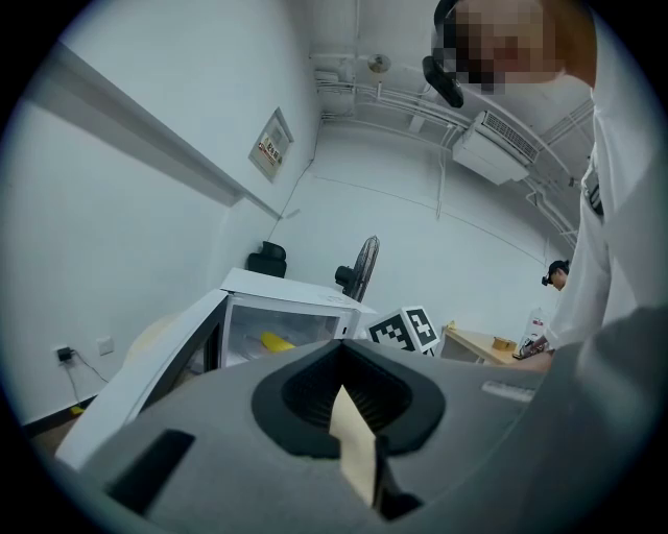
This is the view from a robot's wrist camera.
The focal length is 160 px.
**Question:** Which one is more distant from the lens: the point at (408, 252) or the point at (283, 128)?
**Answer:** The point at (408, 252).

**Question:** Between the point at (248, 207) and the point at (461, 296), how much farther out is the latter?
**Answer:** About 0.48 m.

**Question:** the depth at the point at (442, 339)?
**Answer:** About 1.66 m.

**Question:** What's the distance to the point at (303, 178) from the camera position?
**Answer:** About 1.80 m.

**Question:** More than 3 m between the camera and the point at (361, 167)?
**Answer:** No.

